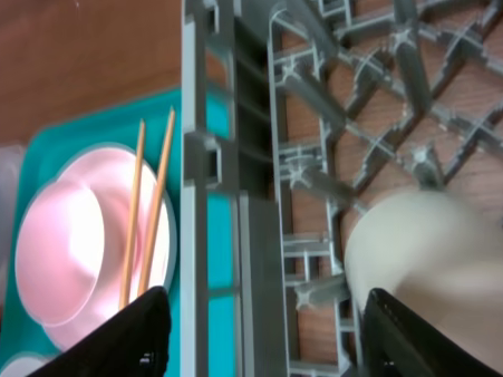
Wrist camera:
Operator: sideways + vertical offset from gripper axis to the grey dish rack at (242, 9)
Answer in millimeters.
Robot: 17 to the left, 71 up
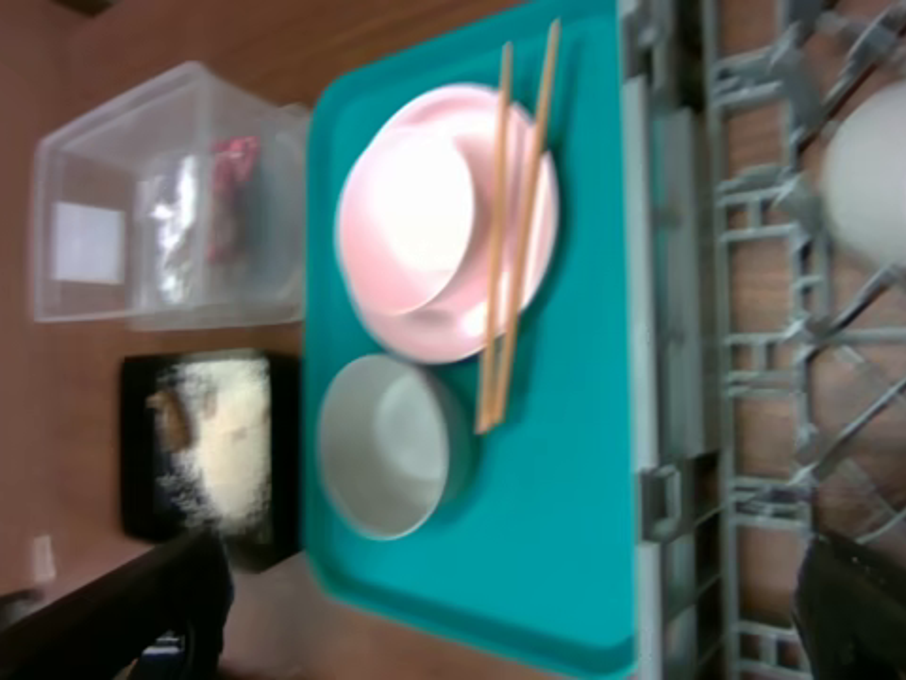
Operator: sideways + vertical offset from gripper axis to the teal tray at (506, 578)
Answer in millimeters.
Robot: 5 to the left, 238 down
